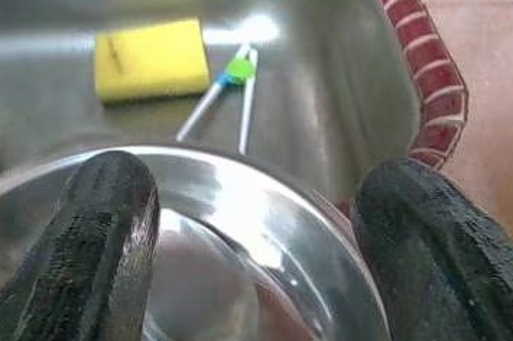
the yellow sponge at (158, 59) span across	9.2 cm
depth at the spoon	17.8 cm
